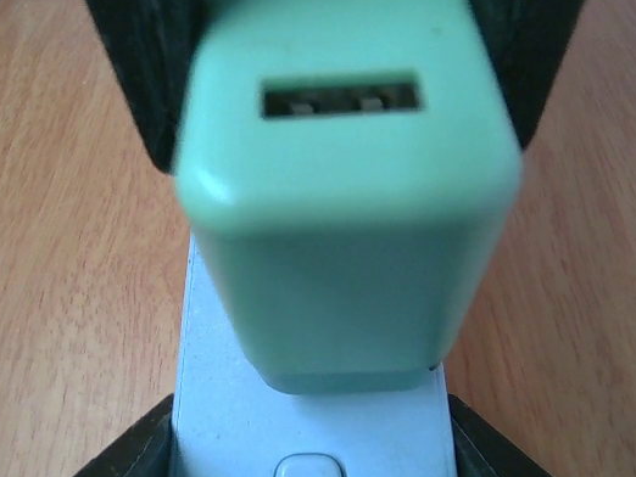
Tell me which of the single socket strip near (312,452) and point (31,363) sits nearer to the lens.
single socket strip near (312,452)

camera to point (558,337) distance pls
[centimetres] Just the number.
11.2

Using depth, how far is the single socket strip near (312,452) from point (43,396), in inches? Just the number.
3.1

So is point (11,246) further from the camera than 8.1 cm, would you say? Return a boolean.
true

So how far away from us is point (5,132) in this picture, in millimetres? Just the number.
168

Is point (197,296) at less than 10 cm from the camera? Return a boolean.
true

